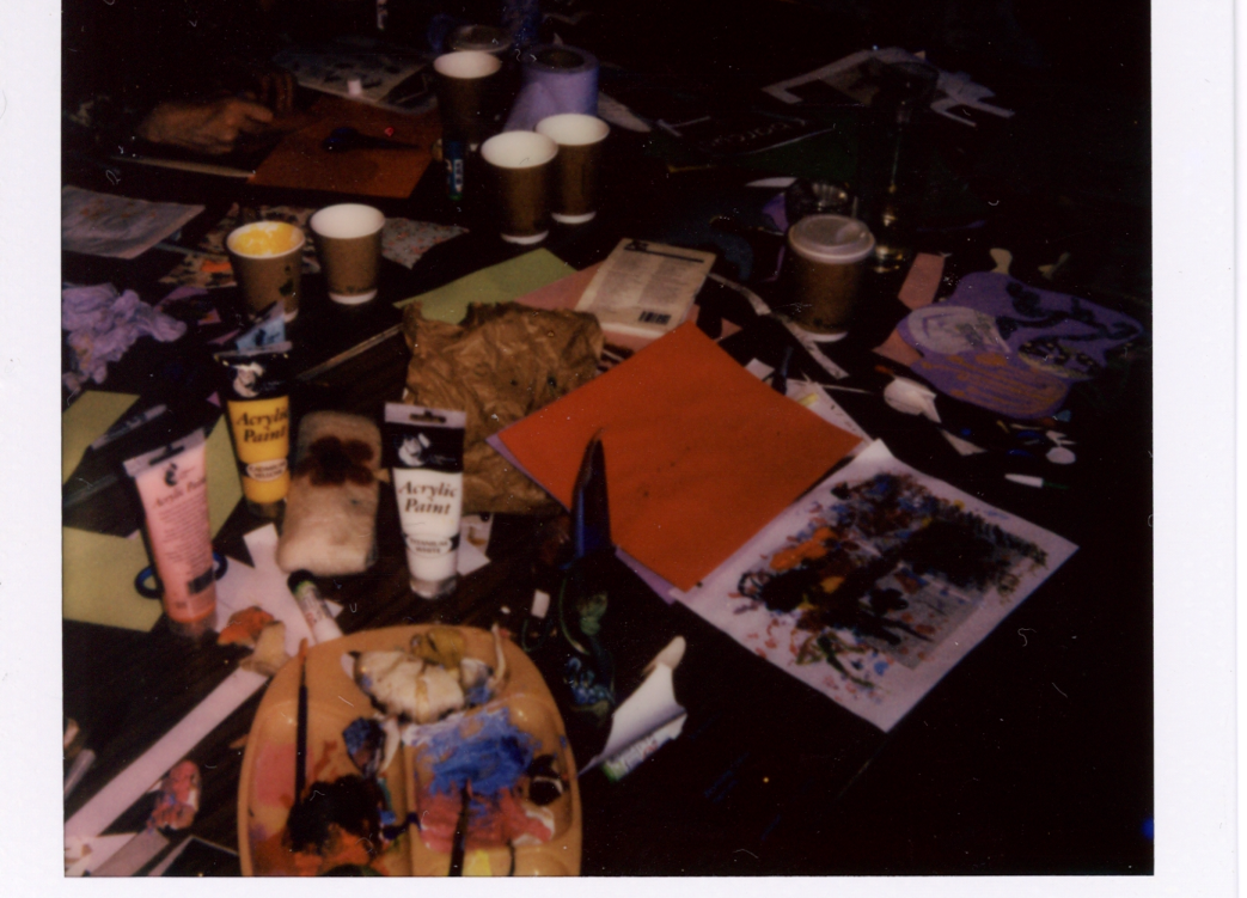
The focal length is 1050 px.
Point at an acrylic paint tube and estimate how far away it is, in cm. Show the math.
Location: (179, 530)
Edge pixels: (167, 445), (195, 637)
Size in pixels = √((195 - 167)² + (637 - 445)²) = 194 px
Actual size ≈ 13.2 cm
Depth = focal length · actual size / size in pixels = 1050 · 13.2 / 194 = 71.4 cm
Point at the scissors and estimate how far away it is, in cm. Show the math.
Location: (585, 592)
Edge pixels: (580, 713), (598, 433)
Size in pixels = √((598 - 580)² + (713 - 433)²) = 281 px
Actual size ≈ 19.1 cm
Depth = focal length · actual size / size in pixels = 1050 · 19.1 / 281 = 71.4 cm
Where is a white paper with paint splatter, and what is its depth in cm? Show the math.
Location: (878, 582)
Edge pixels: (702, 616), (1073, 545)
Size in pixels = √((1073 - 702)² + (616 - 545)²) = 378 px
Actual size ≈ 27.5 cm
Depth = focal length · actual size / size in pixels = 1050 · 27.5 / 378 = 76.4 cm
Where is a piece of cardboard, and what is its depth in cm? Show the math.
Location: (680, 453)
Edge pixels: (499, 435), (841, 458)
Size in pixels = √((841 - 499)² + (458 - 435)²) = 343 px
Actual size ≈ 28.1 cm
Depth = focal length · actual size / size in pixels = 1050 · 28.1 / 343 = 86.0 cm
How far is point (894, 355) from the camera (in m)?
0.994
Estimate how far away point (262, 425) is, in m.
0.786
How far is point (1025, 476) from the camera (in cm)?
86.7
